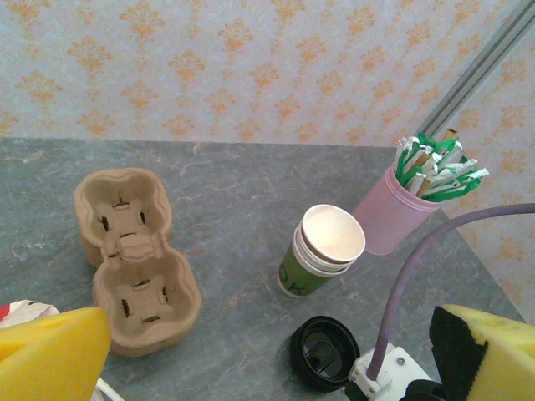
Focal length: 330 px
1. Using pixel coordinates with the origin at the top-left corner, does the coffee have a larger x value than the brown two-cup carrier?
Yes
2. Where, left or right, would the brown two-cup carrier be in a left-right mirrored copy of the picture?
Right
